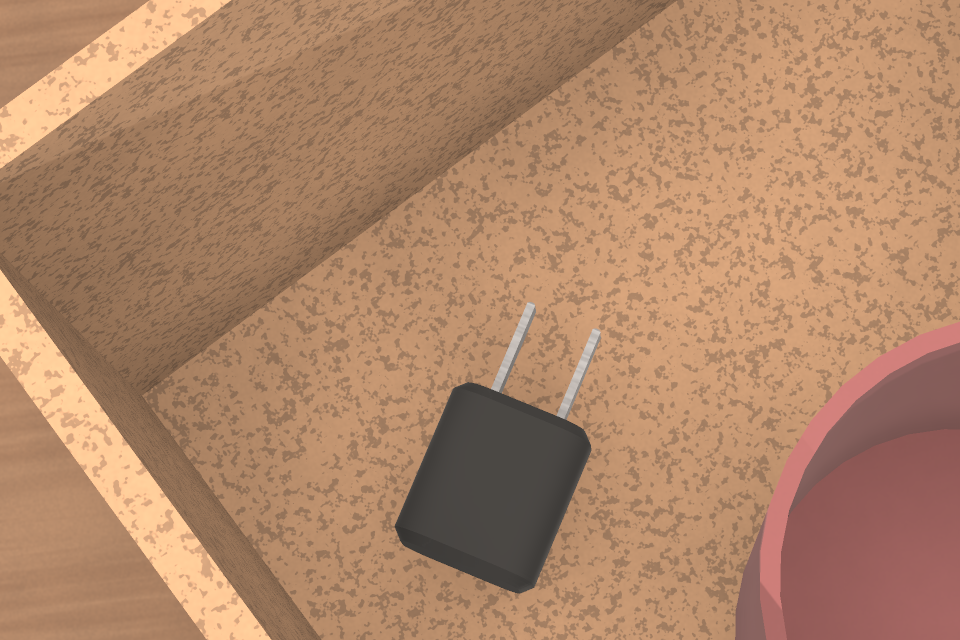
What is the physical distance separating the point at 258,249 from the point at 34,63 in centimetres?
7.8

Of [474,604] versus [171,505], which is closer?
[171,505]

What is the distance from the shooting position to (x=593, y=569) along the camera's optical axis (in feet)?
1.88

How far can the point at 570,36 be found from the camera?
0.56m

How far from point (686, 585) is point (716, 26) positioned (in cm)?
10.5

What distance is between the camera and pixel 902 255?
57.9cm

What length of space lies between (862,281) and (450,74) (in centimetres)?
9.7

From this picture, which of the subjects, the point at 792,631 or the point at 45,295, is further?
the point at 792,631

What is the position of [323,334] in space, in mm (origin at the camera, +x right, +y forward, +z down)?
(-29, 581, 3)

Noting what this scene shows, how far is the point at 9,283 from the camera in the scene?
0.41 meters

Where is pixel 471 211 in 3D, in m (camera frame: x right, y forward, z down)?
(-0.002, 0.584, -0.020)

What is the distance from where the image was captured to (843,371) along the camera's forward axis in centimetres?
57.6

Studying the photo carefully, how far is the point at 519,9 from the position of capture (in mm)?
521

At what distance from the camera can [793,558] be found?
1.857 ft

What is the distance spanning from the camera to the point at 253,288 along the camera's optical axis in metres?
0.57

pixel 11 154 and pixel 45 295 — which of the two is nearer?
pixel 11 154

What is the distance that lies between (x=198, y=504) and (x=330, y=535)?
0.09 metres

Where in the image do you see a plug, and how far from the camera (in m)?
(497, 478), 0.554 m
